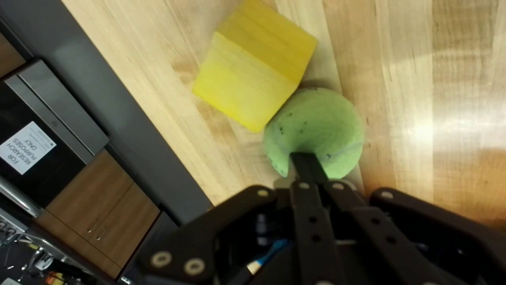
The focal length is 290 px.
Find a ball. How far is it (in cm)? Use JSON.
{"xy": [321, 122], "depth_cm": 16.4}
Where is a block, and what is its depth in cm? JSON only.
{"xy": [257, 69], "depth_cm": 15.0}
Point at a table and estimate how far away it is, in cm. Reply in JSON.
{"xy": [406, 90], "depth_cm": 18.6}
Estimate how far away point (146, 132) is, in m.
2.029
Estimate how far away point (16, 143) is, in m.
1.757
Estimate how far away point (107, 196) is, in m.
2.272
